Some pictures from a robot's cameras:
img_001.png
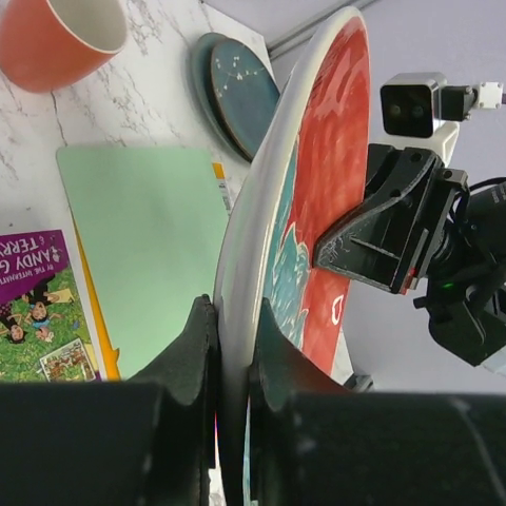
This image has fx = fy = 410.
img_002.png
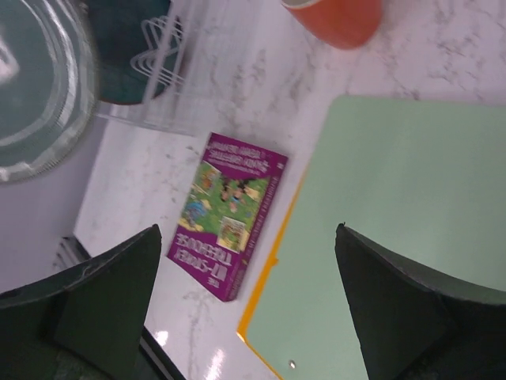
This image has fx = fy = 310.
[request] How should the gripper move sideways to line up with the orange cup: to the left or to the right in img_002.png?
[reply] Right
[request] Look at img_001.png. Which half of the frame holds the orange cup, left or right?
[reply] Left
